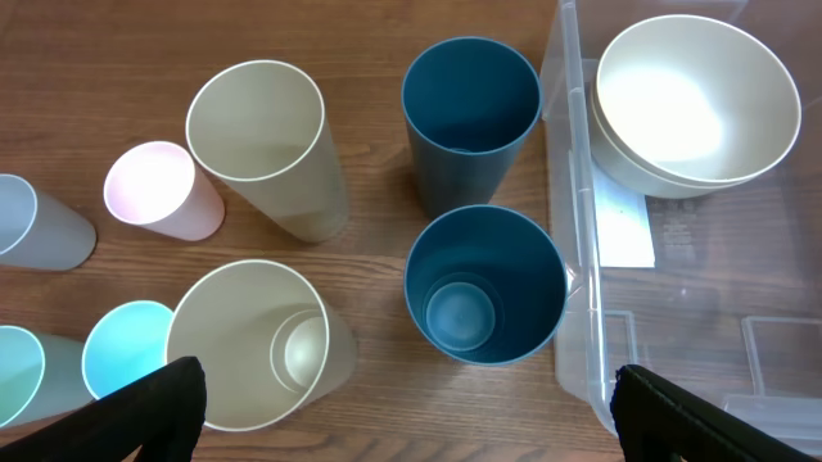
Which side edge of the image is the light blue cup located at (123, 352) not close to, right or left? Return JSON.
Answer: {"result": "right"}
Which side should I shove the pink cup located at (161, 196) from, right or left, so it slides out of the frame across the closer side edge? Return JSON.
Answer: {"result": "right"}
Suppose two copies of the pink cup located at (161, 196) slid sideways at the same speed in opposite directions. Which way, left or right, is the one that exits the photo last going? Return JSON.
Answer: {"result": "right"}
